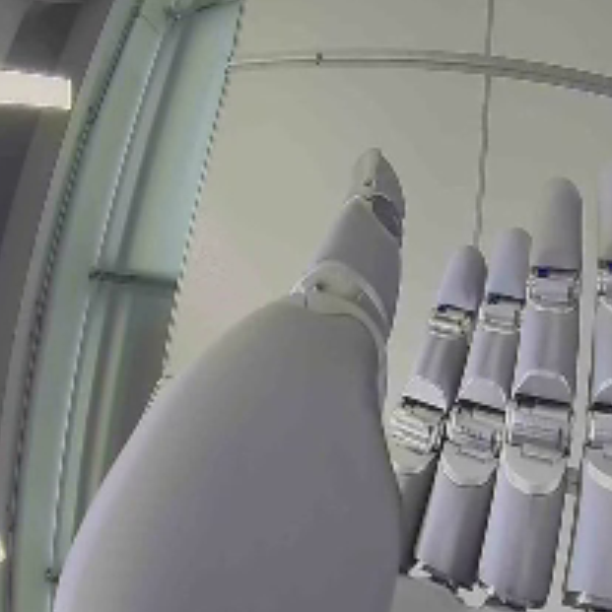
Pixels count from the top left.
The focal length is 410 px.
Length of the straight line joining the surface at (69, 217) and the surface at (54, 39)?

approx. 88.0 centimetres

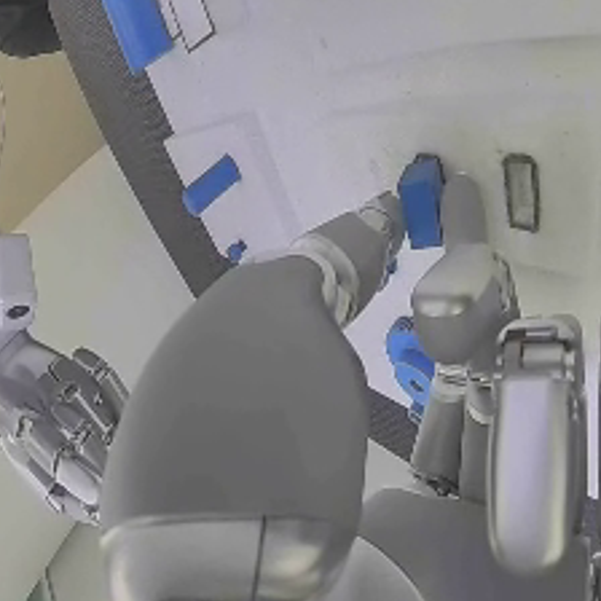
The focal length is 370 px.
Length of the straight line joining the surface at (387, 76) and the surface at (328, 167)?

approx. 5.8 centimetres

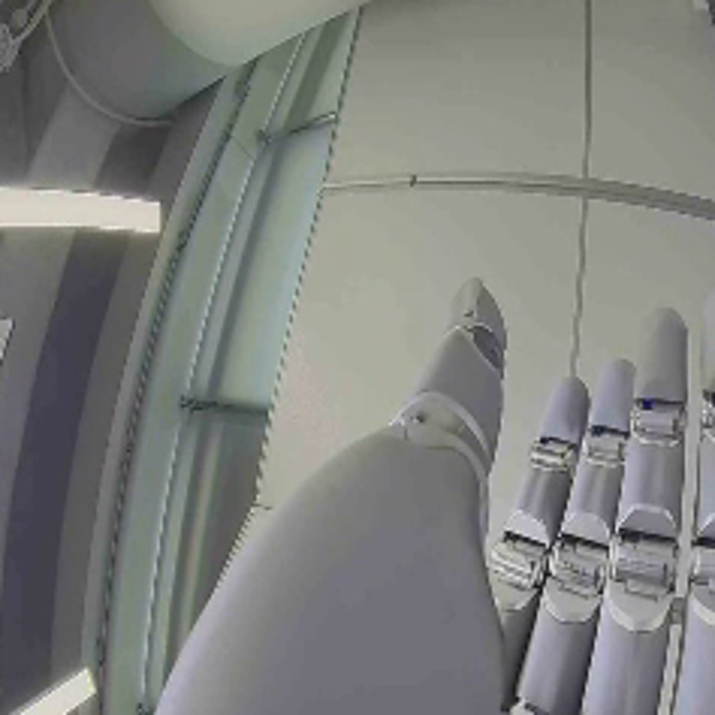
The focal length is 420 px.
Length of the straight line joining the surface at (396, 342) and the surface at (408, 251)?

approx. 21.8 centimetres

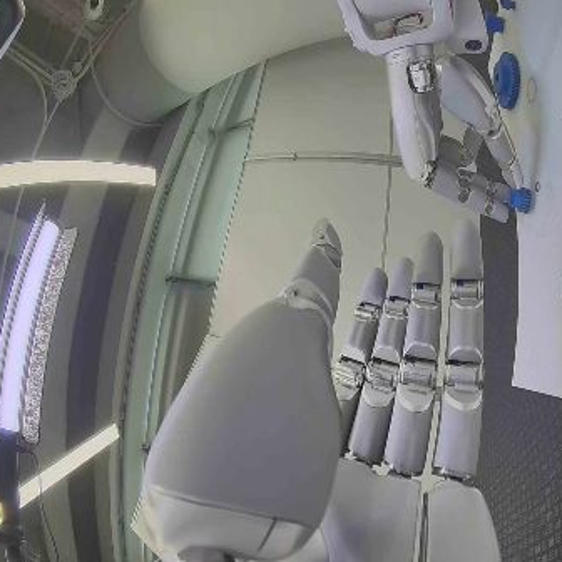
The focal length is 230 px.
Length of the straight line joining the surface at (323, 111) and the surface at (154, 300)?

approx. 178.4 centimetres

